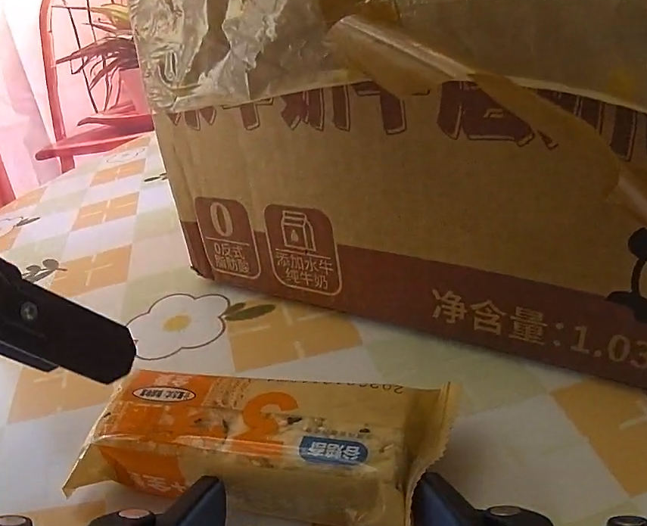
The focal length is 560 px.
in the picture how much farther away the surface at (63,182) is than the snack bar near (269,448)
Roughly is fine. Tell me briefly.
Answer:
0.41 meters.
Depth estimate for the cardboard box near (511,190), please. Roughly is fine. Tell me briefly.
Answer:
It's roughly 0.18 meters from the lens.
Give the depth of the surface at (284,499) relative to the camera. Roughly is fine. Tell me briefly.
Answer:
Roughly 0.14 meters from the viewpoint.
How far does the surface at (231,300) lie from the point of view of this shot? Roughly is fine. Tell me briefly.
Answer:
It's about 0.28 meters away.
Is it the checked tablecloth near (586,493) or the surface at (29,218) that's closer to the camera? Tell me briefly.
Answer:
That's the checked tablecloth near (586,493).
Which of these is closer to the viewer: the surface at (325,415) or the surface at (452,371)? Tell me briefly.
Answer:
Looks like the surface at (325,415).
